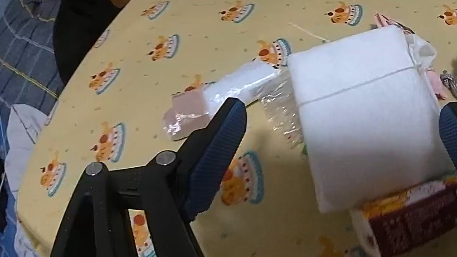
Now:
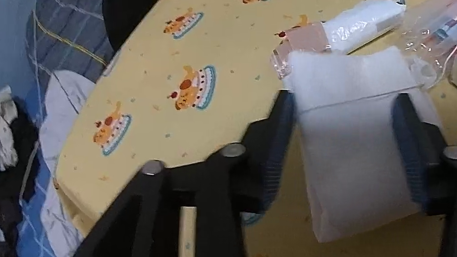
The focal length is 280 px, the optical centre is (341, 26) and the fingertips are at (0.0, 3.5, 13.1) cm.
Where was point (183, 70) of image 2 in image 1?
[102, 125]
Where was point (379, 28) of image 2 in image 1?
[253, 93]
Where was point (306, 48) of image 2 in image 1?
[188, 114]
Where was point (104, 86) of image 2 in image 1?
[46, 135]
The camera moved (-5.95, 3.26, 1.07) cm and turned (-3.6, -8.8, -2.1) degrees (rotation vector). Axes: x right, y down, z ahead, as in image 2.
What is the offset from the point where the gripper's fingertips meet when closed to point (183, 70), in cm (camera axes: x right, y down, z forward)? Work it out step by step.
Same point in image 1: (102, 125)
Lens distortion: too large to triangulate
Depth ≈ 18.3 cm
Right of the camera ≈ -11.7 cm
Down from the camera ≈ 3.3 cm
From the fingertips = (right, down, depth) − fingertips = (-11.7, 3.3, 18.3) − (0.0, 3.5, 13.1) = (-11.7, -0.2, 5.2) cm
Between the fingers? no
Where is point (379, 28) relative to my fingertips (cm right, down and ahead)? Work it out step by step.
Same point in image 1: (253, 93)
Lens distortion: small
With the camera's turn undone = (253, 93) rotated by (3.6, 8.8, 2.1) degrees = (297, 70)
Disparity in x = 297 − 379 = -82 px
Pixels from centre = 297 − 341 = -44 px
Depth = (focal length × move right − pixels from centre × move ahead) ÷ disparity = (280 × (-5.95) − (-44) × 1.07) ÷ (-82) = (-1666 − (-47.08)) ÷ (-82) = -1618.92 ÷ (-82) = 19.7 cm
Right of the camera = (x − centre x) × depth ÷ focal length = (379 − 341) × 19.7 ÷ 280 = 2.7 cm
Down from the camera = (y − centre y) × depth ÷ focal length = (28 − 26) × 19.7 ÷ 280 = 0.1 cm
From the fingertips = (right, down, depth) − fingertips = (2.7, 0.1, 19.7) − (0.0, 3.5, 13.1) = (2.7, -3.4, 6.6) cm
Between the fingers? no
